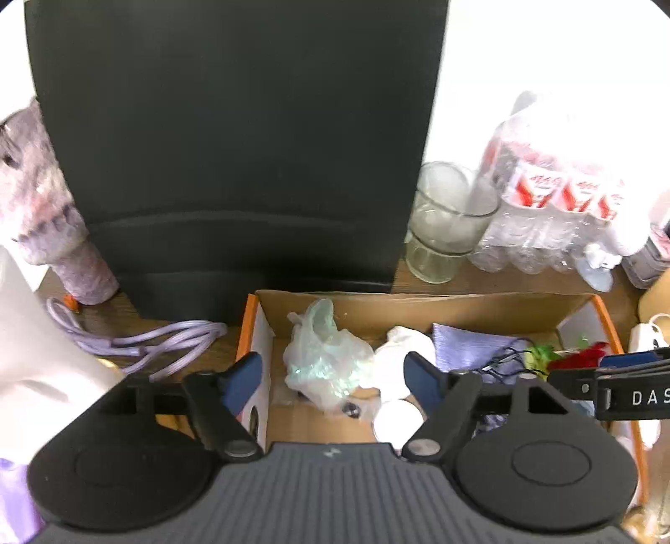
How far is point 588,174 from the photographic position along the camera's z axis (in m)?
0.22

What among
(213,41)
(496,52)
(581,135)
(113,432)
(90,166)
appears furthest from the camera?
(581,135)

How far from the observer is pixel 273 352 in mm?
265

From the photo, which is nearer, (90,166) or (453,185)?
(90,166)

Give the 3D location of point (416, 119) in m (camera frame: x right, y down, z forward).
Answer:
(0.041, -0.081, 0.138)

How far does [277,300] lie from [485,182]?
0.750 ft

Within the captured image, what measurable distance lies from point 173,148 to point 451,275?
283 mm

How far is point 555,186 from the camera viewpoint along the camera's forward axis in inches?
9.14

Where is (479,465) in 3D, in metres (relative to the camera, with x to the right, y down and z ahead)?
(0.029, 0.036, 0.049)

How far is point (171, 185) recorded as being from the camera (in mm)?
177

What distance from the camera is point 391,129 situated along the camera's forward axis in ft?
0.47

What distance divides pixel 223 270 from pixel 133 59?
173mm

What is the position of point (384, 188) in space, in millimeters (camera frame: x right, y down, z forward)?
(29, -54, 175)

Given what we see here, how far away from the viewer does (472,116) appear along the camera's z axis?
0.24 meters

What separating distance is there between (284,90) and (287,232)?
0.10 meters

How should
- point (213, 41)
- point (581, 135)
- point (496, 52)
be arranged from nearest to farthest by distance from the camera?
1. point (213, 41)
2. point (496, 52)
3. point (581, 135)

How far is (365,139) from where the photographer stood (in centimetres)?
15.1

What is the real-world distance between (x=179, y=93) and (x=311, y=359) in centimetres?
18.5

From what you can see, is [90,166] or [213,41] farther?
[90,166]

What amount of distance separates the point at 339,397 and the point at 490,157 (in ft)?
0.85

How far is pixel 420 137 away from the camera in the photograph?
0.14 metres

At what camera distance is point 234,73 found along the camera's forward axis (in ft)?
0.41

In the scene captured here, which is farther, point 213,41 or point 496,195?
point 496,195
